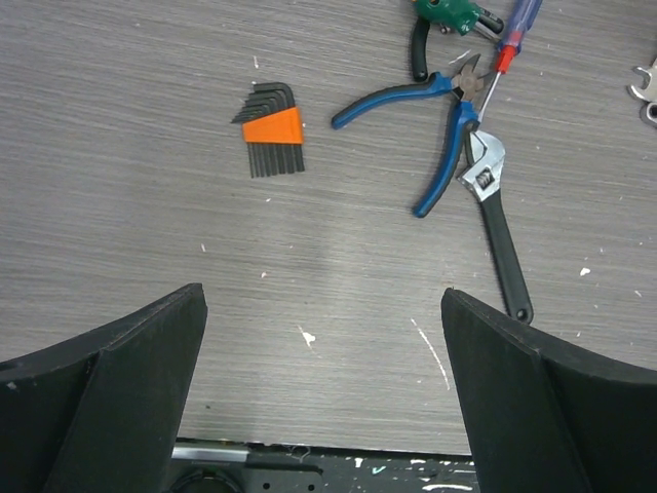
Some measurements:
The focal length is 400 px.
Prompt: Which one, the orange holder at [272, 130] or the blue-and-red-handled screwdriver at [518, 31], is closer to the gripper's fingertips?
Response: orange holder

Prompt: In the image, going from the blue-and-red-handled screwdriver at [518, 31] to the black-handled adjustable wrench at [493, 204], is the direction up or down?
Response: down

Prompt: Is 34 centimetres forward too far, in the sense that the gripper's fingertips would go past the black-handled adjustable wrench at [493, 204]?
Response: Yes

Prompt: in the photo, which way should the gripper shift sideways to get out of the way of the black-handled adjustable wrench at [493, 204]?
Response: left

